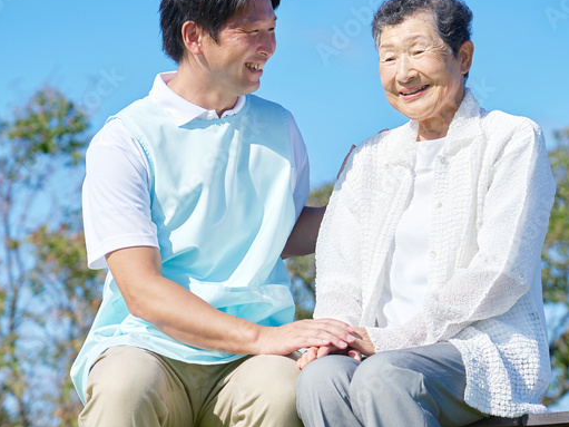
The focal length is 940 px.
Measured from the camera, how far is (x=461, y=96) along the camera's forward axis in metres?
3.07

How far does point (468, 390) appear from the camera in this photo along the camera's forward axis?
2.44 m

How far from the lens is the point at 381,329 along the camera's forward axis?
106 inches

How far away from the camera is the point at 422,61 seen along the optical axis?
2.95 metres

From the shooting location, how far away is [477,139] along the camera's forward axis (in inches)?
113

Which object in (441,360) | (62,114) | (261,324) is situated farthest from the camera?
(62,114)

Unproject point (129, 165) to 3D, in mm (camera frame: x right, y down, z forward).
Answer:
(-488, -152, 2986)

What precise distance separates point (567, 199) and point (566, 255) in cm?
61

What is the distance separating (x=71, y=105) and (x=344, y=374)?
8.74m

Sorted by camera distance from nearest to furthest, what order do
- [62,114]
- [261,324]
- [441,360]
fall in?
[441,360]
[261,324]
[62,114]

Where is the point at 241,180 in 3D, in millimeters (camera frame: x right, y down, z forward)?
(-143, -111, 3115)

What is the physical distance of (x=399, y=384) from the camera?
7.49ft

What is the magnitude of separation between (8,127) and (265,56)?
7887 mm

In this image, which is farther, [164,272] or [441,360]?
[164,272]

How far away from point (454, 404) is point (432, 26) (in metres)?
1.21

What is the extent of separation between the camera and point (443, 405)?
2.39m

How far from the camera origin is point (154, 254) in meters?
2.83

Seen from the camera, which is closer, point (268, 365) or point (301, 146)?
point (268, 365)

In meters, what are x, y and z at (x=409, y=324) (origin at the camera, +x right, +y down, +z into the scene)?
(0.35, 0.31, 2.66)

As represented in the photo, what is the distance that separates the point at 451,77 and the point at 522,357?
3.01 feet

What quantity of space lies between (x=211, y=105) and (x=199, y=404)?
102cm

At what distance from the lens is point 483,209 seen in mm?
2802
